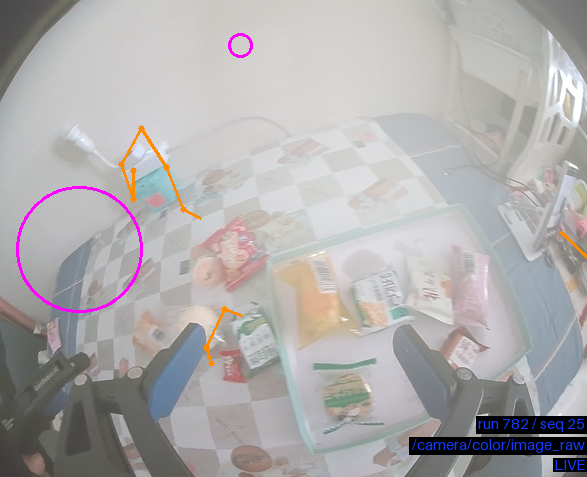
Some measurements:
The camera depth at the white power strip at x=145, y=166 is 33.5 centimeters.
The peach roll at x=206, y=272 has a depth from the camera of 28.7 centimeters.
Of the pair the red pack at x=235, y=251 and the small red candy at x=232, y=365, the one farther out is the red pack.
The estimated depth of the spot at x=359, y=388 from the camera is 18.9 centimeters.
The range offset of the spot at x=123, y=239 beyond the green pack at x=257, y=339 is 18.0 centimeters.
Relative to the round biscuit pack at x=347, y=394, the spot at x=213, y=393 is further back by 4.2 centimeters.
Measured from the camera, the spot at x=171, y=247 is 36.0 centimeters away.
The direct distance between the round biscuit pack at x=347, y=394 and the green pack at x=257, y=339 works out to 11.2 centimeters.
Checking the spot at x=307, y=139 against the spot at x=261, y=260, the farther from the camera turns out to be the spot at x=307, y=139.
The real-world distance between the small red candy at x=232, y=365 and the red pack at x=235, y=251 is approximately 14.3 centimeters.
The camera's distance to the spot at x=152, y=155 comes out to 32.4 centimeters.
